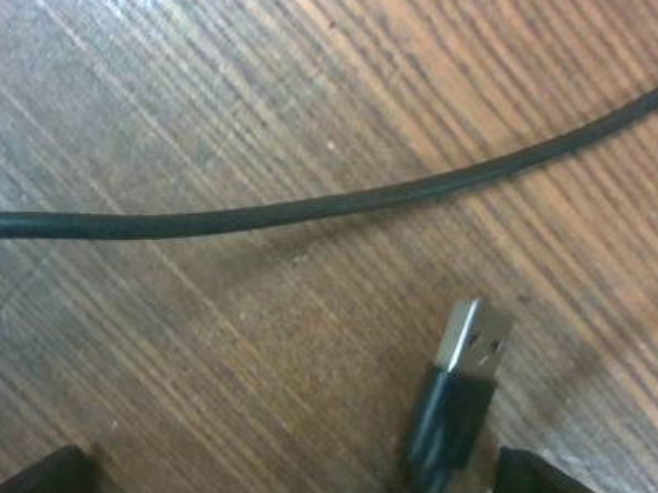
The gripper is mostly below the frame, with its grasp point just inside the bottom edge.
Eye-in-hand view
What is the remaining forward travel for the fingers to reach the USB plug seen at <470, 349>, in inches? 0.5
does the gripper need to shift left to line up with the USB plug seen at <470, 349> no
